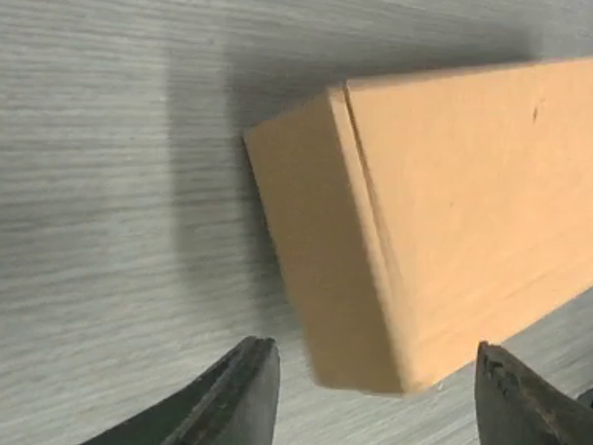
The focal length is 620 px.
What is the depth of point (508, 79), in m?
0.222
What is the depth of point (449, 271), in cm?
20.1
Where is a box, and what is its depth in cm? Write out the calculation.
Position in the image: (445, 205)
Opposite edges: (429, 73), (502, 339)
Size in pixels = √((502 − 429)² + (339 − 73)²) = 276 px
True size ≈ 9.3 cm
Distance from the camera = focal length × true size ÷ size in pixels = 620 × 9.3 ÷ 276 = 20.9 cm
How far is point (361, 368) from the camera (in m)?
0.202
